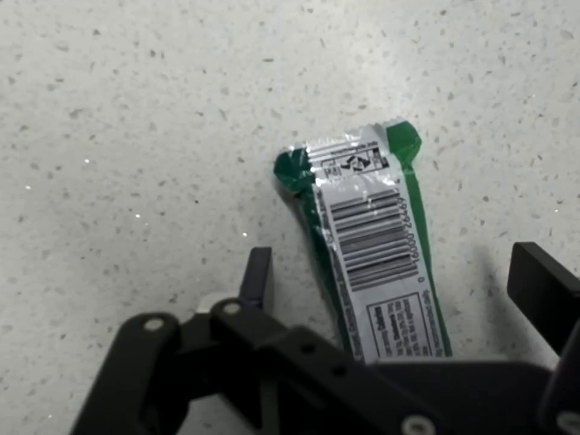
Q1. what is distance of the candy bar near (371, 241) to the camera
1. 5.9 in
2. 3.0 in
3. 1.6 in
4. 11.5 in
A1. 1.

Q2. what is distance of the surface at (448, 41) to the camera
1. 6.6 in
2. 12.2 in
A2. 1.

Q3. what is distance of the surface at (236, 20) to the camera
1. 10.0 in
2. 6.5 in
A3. 2.

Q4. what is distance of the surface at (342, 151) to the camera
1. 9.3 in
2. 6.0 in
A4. 2.

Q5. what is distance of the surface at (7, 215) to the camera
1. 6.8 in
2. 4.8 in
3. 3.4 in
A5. 1.

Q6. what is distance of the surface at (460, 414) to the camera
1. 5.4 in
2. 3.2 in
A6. 2.

